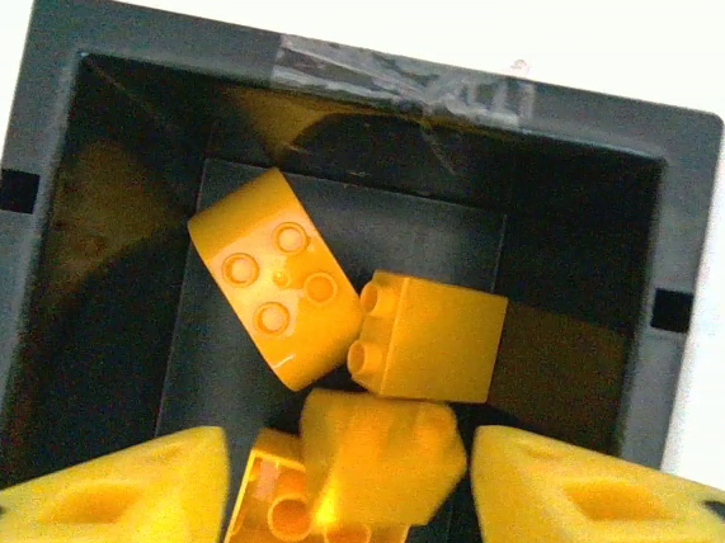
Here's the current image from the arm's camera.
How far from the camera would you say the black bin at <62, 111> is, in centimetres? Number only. 8.0
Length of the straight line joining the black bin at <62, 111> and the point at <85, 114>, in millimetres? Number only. 5
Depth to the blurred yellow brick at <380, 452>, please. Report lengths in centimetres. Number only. 11.8
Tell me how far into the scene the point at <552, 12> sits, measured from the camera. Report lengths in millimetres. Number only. 163
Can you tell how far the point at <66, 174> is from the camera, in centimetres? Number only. 8.4
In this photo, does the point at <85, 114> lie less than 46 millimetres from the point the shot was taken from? Nope.
